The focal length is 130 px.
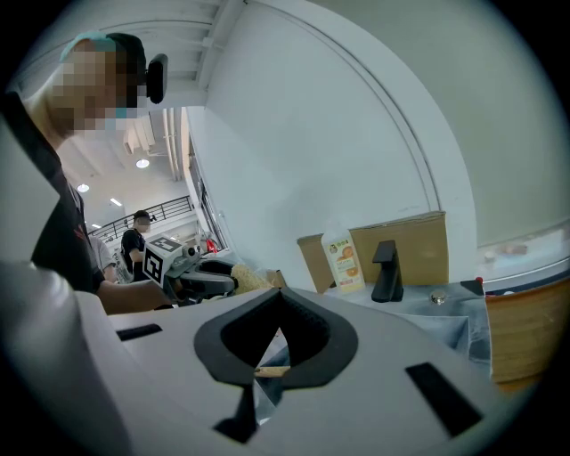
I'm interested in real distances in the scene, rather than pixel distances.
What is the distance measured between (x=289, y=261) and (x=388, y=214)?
2.138 ft

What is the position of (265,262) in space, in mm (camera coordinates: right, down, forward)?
(-158, 351, 1196)

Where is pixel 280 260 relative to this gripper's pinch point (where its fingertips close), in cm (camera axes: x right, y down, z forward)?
(-1.5, 21.8, 86.6)

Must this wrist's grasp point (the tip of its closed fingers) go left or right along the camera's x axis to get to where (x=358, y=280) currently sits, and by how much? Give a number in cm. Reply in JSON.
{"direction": "right", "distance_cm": 25.9}

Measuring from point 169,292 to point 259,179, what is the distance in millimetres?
778

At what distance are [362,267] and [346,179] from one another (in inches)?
12.88

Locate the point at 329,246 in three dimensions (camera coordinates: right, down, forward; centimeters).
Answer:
(14.8, 7.1, 41.0)

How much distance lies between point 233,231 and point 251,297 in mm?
1708

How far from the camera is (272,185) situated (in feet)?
2.49

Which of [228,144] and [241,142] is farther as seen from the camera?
[228,144]

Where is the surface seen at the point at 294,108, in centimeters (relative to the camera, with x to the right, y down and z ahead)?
(4.8, -49.5, 46.9)

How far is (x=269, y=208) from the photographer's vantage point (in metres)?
0.86

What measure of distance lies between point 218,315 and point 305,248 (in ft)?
2.13

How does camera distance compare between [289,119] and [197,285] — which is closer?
[197,285]

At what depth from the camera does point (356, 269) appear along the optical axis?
1.291ft

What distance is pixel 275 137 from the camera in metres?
0.61

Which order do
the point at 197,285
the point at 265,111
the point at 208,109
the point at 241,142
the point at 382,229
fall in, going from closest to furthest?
the point at 197,285 < the point at 382,229 < the point at 265,111 < the point at 241,142 < the point at 208,109

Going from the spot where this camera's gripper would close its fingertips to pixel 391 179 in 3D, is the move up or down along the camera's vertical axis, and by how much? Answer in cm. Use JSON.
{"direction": "up", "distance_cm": 18.3}

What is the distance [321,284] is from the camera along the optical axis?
681 mm

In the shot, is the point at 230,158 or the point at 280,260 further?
the point at 230,158

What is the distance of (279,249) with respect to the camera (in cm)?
92.7

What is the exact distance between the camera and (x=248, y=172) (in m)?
0.93

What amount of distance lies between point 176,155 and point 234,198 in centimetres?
625.7

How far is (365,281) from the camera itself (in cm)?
44.5

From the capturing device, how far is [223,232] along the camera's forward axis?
2.01 metres

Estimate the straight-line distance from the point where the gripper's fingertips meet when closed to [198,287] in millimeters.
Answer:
169

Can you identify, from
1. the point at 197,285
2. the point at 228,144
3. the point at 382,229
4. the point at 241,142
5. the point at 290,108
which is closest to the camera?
the point at 197,285
